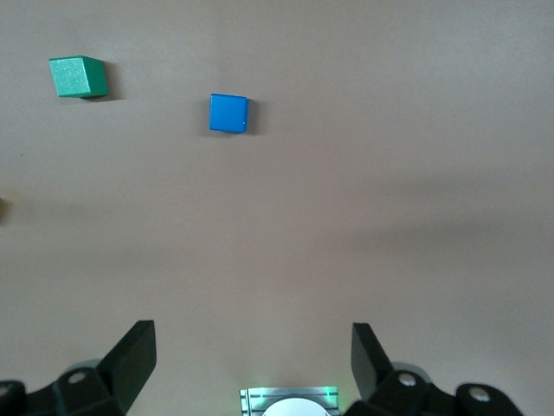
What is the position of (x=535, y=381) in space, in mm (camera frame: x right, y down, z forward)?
(488, 328, 634)

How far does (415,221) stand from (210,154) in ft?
1.141

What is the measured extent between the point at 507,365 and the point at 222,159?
64.7 centimetres

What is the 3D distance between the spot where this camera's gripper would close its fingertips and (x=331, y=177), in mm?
395

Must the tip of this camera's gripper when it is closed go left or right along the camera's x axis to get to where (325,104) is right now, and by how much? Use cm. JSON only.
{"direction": "right", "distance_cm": 8.1}

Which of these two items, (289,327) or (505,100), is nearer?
(505,100)

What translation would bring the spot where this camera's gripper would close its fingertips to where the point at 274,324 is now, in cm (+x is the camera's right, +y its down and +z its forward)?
(0.3, 14.9, 44.4)

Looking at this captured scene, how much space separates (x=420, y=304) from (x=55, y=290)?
2.136ft

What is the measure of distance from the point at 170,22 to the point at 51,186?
1.062ft

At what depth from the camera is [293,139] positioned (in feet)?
1.694

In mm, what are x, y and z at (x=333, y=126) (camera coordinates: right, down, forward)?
(83, -127, 510)

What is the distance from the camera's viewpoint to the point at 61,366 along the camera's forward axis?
640 mm

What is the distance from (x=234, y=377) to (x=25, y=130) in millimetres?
557

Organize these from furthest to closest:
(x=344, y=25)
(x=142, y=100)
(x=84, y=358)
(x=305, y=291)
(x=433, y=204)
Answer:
(x=84, y=358)
(x=305, y=291)
(x=433, y=204)
(x=142, y=100)
(x=344, y=25)

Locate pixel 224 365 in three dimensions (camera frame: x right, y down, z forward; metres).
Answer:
(-0.104, 0.297, 0.634)

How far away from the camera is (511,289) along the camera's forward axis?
58.0cm

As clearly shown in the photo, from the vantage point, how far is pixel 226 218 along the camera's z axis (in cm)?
55.3

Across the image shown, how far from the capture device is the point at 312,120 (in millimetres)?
508

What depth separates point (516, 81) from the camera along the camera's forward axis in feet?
1.598

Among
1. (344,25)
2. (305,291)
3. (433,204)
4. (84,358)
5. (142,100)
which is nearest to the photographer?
(344,25)

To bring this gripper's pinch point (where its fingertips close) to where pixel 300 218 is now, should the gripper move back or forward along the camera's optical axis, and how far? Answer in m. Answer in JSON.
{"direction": "forward", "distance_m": 0.387}

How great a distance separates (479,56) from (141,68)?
493 mm

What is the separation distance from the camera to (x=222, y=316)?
0.604 metres

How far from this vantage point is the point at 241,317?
60.4 centimetres

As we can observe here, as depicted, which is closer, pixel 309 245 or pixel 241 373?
pixel 309 245

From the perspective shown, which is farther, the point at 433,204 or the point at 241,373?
the point at 241,373

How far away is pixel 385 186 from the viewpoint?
534 millimetres
